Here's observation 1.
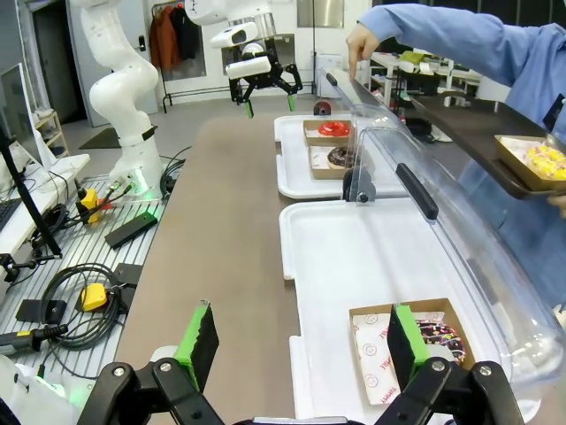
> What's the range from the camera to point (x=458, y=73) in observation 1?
Approx. 106.4 inches.
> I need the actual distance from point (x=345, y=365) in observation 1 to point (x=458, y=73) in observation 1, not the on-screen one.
Approx. 131.9 inches.
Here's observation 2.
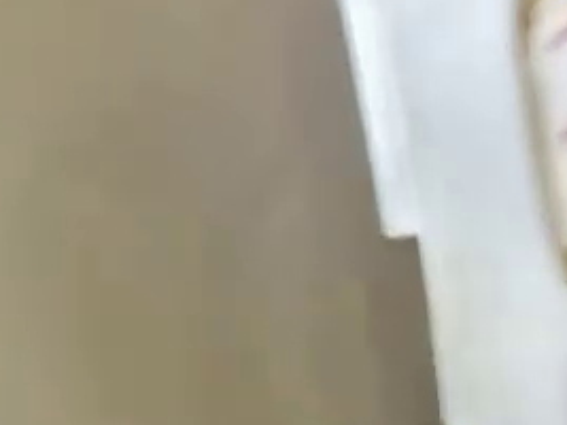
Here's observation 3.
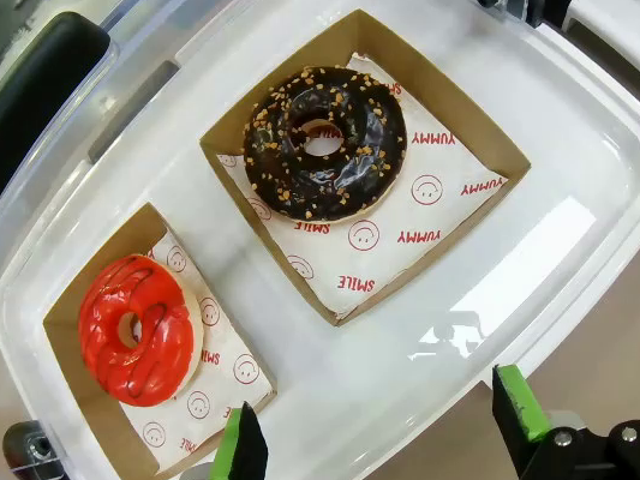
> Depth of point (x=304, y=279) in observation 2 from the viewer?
Approx. 14.6 inches.
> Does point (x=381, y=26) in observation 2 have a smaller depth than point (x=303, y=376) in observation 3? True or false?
False.
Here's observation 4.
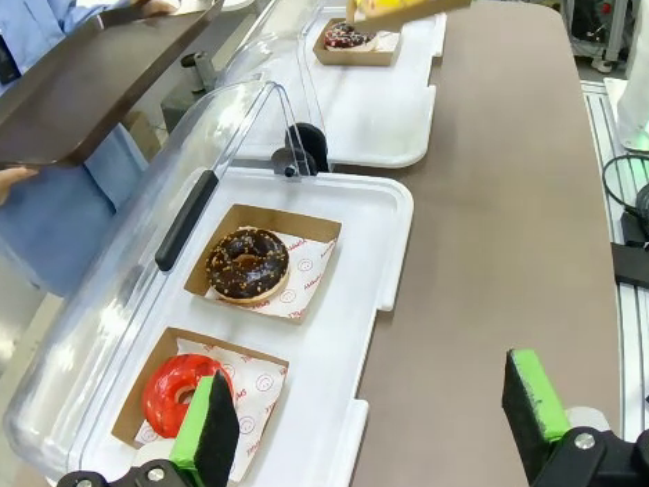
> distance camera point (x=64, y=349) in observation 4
Approx. 13.1 inches.
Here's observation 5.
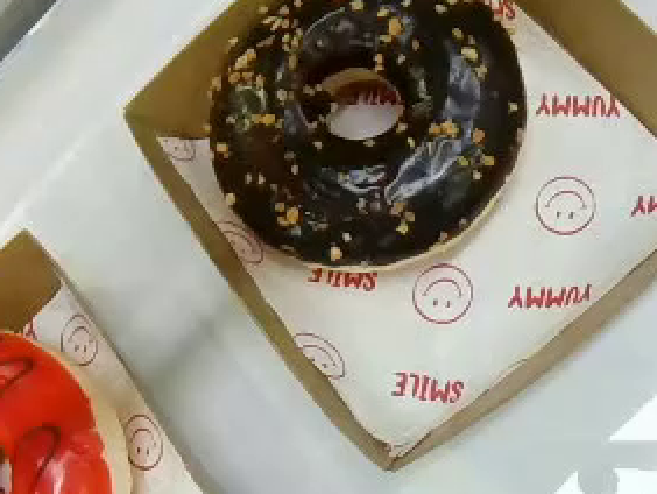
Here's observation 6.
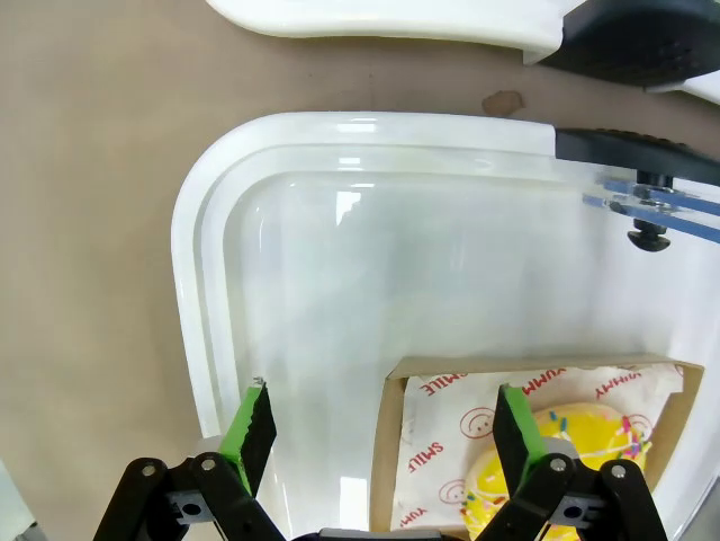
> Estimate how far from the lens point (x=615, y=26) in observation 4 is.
Approx. 80.8 inches.
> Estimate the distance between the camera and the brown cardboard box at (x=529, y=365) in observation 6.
Approx. 6.3 inches.
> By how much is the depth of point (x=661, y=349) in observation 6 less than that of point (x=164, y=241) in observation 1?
16.0 inches.
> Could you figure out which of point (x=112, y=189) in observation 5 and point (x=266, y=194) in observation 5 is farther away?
Point (x=112, y=189) in observation 5.
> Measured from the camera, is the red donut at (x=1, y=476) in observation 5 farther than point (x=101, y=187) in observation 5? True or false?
False.
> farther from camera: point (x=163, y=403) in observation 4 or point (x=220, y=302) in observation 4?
Point (x=220, y=302) in observation 4.
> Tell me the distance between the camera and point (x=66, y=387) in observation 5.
Approx. 9.5 inches.
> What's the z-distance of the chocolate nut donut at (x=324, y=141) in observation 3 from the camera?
Approx. 9.5 inches.
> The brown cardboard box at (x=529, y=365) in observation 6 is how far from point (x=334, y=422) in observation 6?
Approx. 3.5 inches.
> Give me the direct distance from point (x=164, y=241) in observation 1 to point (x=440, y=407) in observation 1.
Approx. 21.8 inches.
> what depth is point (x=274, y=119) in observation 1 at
Approx. 40.7 inches.
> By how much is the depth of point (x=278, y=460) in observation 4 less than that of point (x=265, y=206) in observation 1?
8.3 inches.
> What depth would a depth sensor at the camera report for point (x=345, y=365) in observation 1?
Approx. 14.2 inches.
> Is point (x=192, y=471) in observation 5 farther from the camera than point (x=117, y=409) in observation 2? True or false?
False.
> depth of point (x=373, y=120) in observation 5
Approx. 9.6 inches.
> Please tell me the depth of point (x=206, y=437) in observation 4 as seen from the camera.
Approx. 4.3 inches.
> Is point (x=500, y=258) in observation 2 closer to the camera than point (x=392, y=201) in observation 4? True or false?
True.
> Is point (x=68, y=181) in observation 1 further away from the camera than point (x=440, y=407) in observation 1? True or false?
True.
